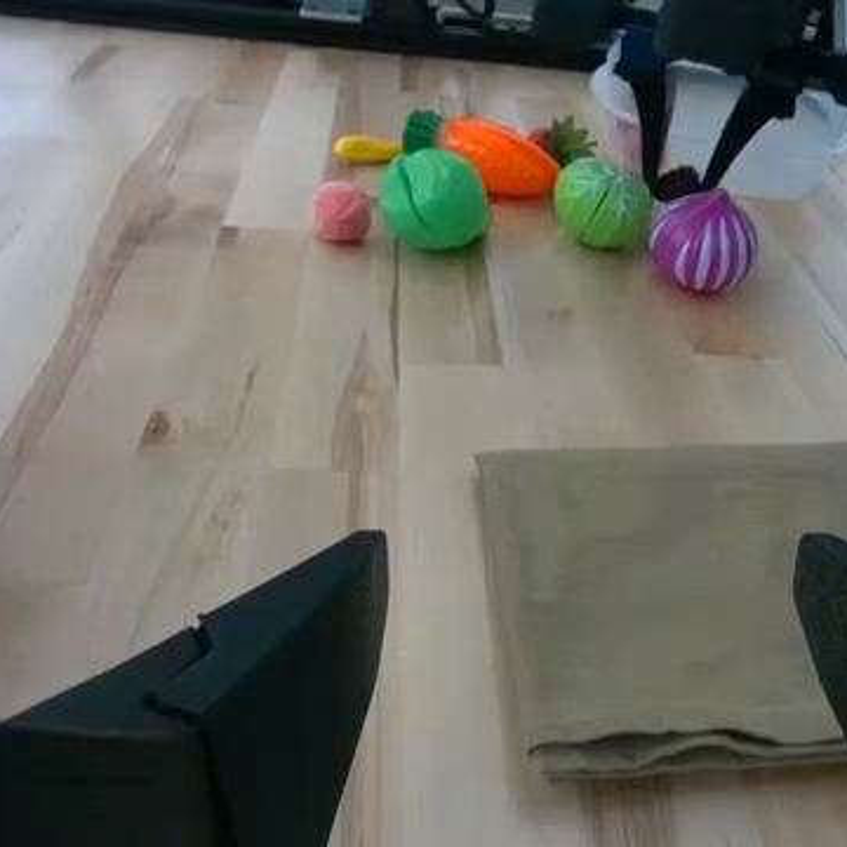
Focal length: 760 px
1. From the camera's perspective, is 'to the left of the magenta striped onion' a wrong description of where the green ball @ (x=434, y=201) is?
no
2. To carry something from the magenta striped onion over to the green ball, which direction in the camera image does the arm travel, left or right?
left
